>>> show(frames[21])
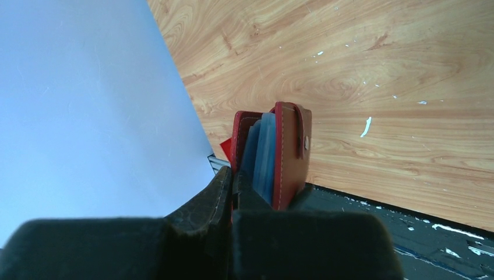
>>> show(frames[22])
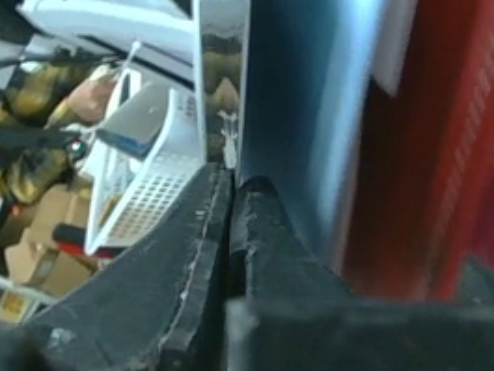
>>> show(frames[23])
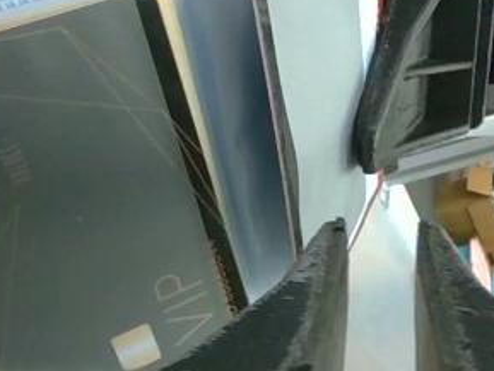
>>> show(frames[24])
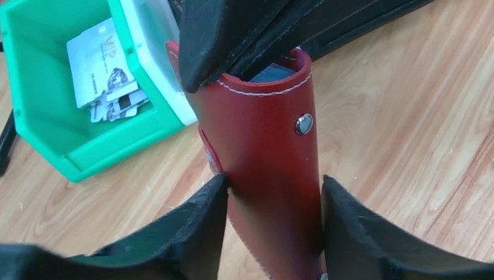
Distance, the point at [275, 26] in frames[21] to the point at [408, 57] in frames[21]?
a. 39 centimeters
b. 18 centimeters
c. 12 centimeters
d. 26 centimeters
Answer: b
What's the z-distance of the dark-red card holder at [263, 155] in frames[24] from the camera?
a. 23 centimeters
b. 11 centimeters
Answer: b
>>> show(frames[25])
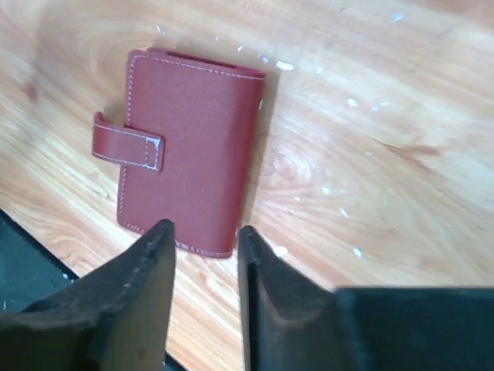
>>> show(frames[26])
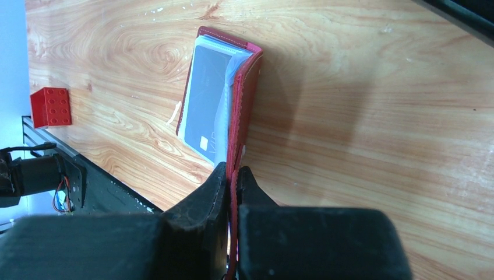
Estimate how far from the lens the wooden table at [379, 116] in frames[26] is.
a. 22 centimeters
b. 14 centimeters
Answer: b
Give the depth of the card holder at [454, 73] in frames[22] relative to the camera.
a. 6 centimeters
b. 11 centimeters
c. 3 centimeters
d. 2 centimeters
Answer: b
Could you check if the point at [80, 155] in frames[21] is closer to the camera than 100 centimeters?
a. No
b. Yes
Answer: b
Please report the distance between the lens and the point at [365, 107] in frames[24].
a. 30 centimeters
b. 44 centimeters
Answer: a
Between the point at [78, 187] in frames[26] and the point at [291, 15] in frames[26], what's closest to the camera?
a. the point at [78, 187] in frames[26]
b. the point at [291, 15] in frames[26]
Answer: b
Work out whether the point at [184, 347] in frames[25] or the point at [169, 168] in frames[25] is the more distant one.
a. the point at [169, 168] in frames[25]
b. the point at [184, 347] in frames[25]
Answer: b
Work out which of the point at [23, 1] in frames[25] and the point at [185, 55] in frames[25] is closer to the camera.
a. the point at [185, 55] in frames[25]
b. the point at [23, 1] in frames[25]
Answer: a
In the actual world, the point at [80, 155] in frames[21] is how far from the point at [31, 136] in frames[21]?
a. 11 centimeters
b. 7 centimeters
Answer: a
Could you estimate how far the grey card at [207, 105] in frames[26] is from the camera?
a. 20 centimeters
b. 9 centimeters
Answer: a
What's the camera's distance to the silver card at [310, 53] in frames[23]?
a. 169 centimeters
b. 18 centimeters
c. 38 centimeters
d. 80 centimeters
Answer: b
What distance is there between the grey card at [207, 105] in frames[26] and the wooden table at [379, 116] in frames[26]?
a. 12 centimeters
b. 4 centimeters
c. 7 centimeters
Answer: a
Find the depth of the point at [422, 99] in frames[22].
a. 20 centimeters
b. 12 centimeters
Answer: b
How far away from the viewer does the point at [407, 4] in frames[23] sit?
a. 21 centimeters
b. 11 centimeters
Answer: a
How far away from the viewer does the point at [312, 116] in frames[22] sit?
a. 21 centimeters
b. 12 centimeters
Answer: b
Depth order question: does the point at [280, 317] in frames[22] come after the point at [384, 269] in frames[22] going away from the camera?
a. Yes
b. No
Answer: b
